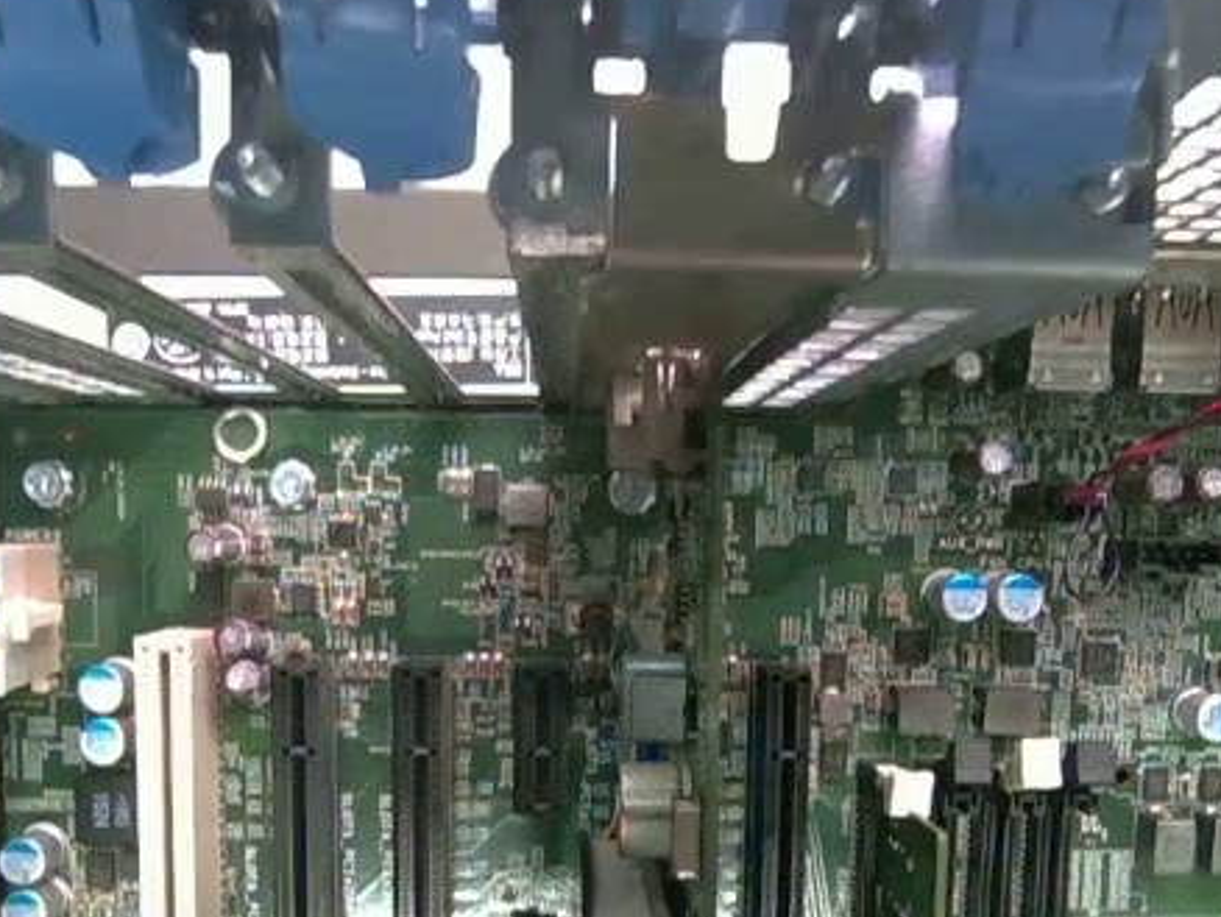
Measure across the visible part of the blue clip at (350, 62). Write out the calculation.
Real size ≈ 1.2 cm
Edges: (280, 62), (469, 62)
Size in the image = 469 − 280 = 189 px
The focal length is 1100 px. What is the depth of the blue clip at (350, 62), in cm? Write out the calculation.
Distance = focal length × real size / size in the image = 1100 × 1.2 / 189 = 7.0 cm
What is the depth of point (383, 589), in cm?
19.0
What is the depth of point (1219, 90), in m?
0.098
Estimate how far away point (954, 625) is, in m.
0.192
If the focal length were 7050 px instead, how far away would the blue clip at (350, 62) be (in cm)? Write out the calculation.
Distance = focal length × real size / size in the image = 7050 × 1.2 / 189 = 44.8 cm
